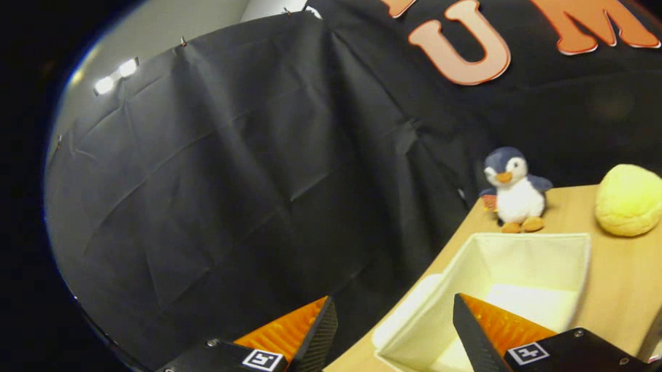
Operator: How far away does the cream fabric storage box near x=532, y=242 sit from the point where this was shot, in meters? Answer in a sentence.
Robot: It's 0.24 m away.
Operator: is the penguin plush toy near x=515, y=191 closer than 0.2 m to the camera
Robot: no
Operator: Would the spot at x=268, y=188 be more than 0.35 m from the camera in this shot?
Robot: yes
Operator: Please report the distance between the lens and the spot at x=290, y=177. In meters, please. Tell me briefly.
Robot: 0.83 m from the camera.
